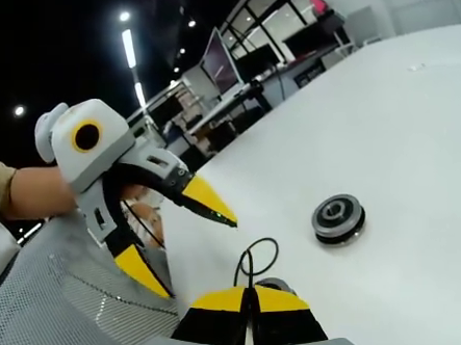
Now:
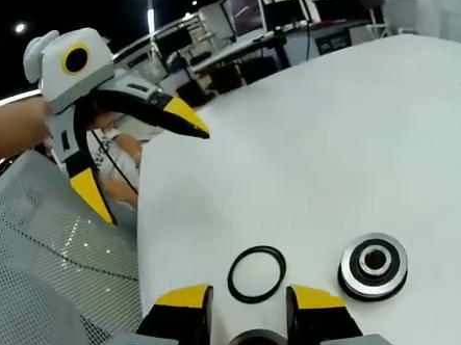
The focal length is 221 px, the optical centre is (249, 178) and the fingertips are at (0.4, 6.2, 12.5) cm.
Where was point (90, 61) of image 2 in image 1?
[103, 135]
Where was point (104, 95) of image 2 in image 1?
[126, 169]
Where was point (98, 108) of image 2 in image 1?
[123, 181]
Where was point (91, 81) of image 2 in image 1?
[110, 155]
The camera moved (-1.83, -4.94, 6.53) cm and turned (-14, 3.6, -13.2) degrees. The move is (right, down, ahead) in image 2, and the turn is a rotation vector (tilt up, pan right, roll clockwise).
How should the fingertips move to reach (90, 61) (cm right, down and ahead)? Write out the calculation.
Same point in image 1: (103, 135)
Lens distortion: too large to triangulate
Estimated depth ~ 13.5 cm
Right of the camera ~ -13.9 cm
Down from the camera ~ -10.2 cm
From the fingertips = (right, down, depth) - fingertips = (-13.9, -10.2, 13.5) - (0.4, 6.2, 12.5) = (-14.3, -16.4, 1.0) cm
Would closing now pinch that exact spot? no
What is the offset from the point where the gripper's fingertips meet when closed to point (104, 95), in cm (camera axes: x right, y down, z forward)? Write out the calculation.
Same point in image 1: (126, 169)
Lens distortion: too large to triangulate
Estimated depth ~ 16.4 cm
Right of the camera ~ -13.6 cm
Down from the camera ~ -7.8 cm
From the fingertips = (right, down, depth) - fingertips = (-13.6, -7.8, 16.4) - (0.4, 6.2, 12.5) = (-14.0, -14.0, 3.9) cm
Would closing now pinch that exact spot? no
